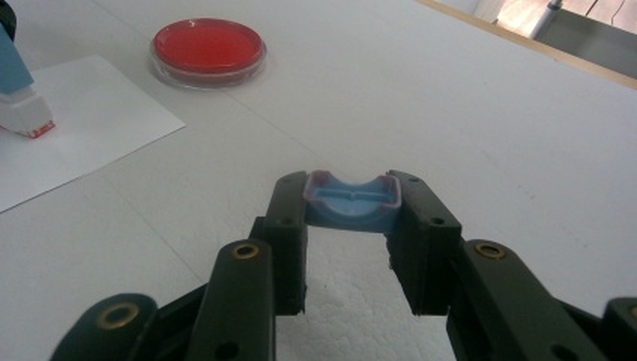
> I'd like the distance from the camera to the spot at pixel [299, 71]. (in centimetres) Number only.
25
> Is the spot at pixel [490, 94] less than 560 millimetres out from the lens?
Yes.
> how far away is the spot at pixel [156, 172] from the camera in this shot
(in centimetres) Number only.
17
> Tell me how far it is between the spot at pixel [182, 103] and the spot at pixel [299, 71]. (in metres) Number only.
0.09
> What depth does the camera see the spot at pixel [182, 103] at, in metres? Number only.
0.21
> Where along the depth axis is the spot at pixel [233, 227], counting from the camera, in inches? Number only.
6
